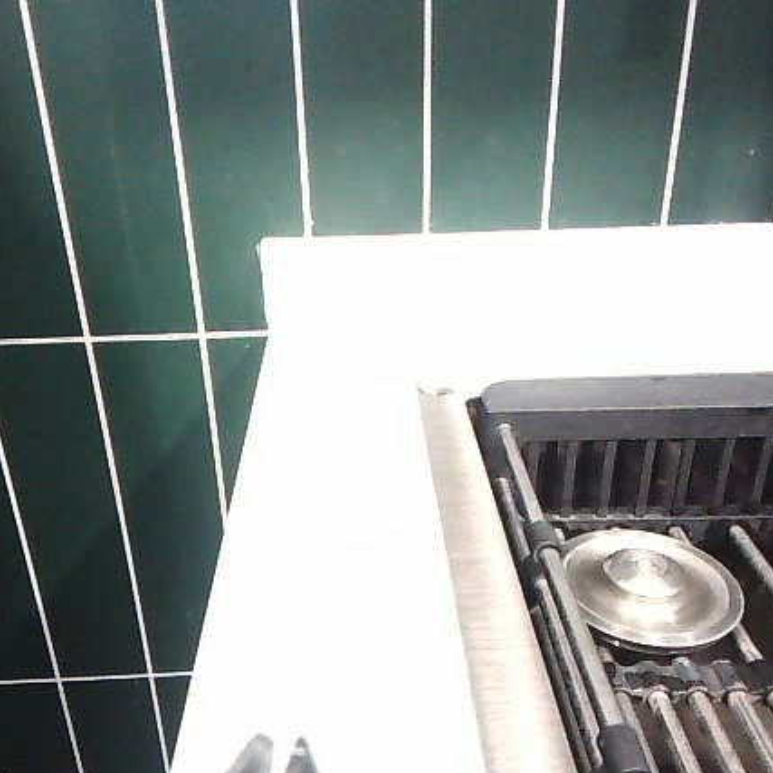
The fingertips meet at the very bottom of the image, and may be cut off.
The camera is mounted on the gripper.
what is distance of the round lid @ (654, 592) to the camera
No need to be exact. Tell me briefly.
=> The round lid @ (654, 592) is at a depth of 37 cm.
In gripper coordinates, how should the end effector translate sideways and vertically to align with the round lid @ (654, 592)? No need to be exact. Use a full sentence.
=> It's 14 cm to the right and 16 cm down in the gripper's frame.
